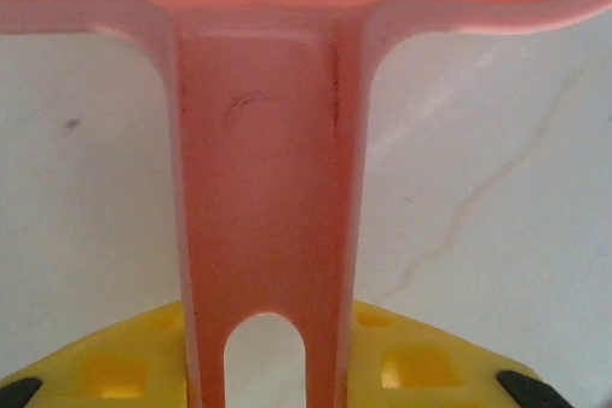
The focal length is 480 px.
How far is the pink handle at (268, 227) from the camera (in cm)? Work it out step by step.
Physical span ≈ 2.4 cm
Opposite edges: (183, 227), (354, 227)
Span in pixels = 354 - 183 = 171 px
Distance from the camera = focal length · physical span / span in pixels = 480 · 2.4 / 171 = 6.7 cm
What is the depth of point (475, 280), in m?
0.113
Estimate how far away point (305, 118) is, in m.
0.063
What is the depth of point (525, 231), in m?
0.112
